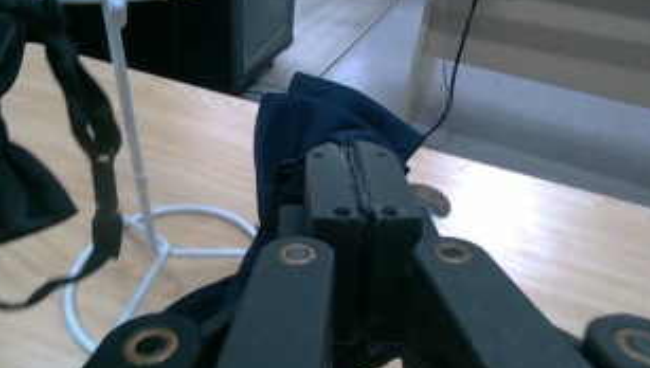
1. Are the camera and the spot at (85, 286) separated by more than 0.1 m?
yes
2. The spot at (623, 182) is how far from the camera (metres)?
1.60
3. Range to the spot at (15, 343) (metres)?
0.27
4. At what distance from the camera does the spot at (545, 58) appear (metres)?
1.35
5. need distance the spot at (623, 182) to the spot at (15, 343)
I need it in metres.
1.79
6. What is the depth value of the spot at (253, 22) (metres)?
1.68
